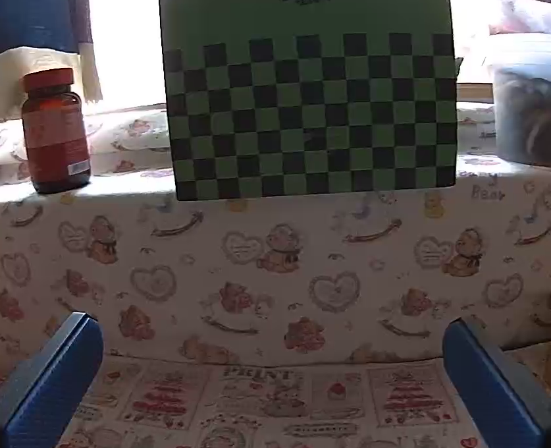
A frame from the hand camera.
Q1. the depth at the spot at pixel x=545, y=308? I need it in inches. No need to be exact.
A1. I'd say 11 in.

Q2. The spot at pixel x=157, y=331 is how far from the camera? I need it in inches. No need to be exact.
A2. About 12 in from the camera.

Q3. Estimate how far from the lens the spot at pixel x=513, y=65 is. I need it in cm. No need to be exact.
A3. Somewhere near 26 cm.

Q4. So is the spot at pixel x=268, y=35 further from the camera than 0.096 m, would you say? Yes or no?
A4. Yes

